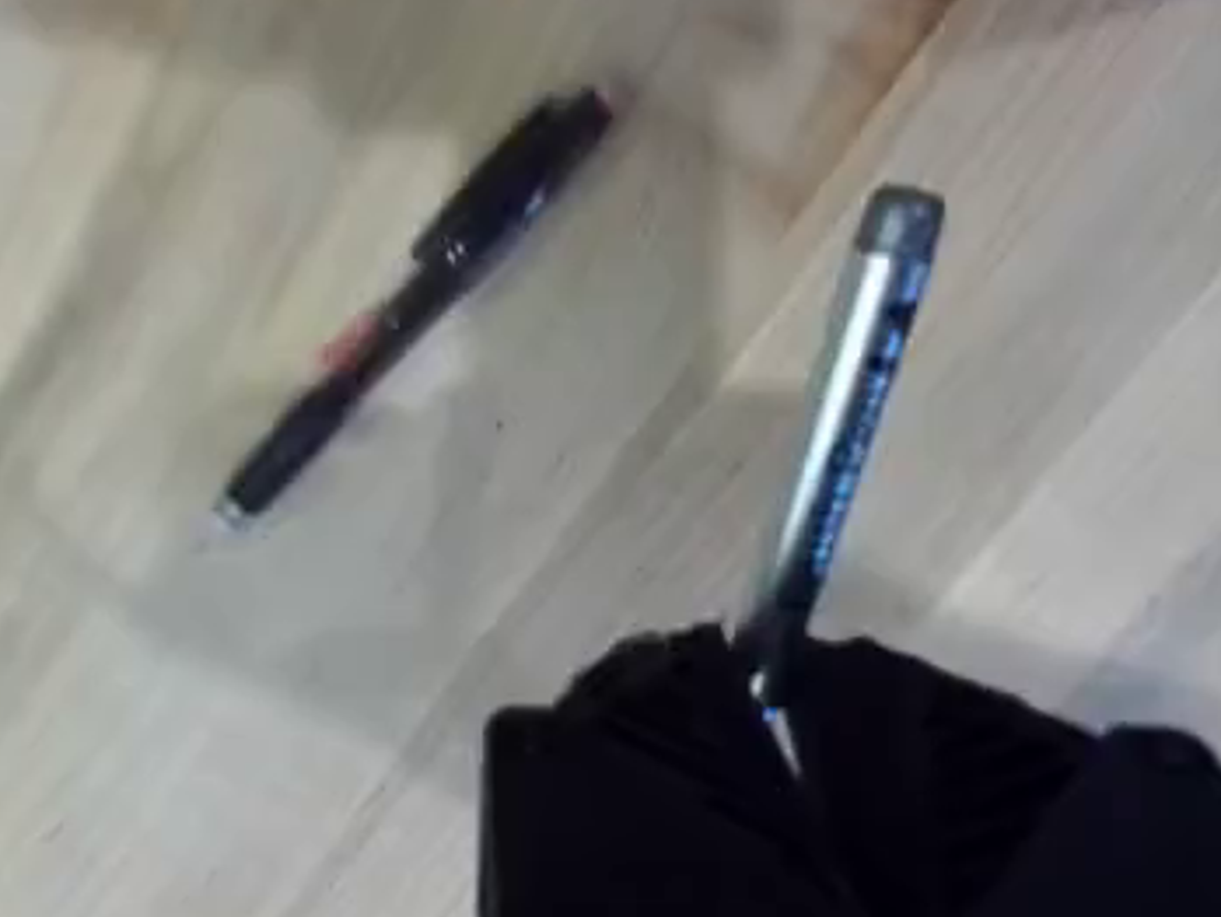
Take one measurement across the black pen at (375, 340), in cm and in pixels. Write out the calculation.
Actual size ≈ 13.5 cm
Endpoints: (220, 518), (594, 91)
Apparent size = √((594 - 220)² + (518 - 91)²) = 568 px
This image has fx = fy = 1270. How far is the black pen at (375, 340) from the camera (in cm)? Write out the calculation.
Distance from the camera = focal length · actual size / apparent size = 1270 · 13.5 / 568 = 30.2 cm
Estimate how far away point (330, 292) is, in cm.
30.5
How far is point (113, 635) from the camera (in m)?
0.337
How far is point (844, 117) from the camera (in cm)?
29.0
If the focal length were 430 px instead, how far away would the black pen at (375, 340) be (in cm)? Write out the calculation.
Distance from the camera = focal length · actual size / apparent size = 430 · 13.5 / 568 = 10.2 cm
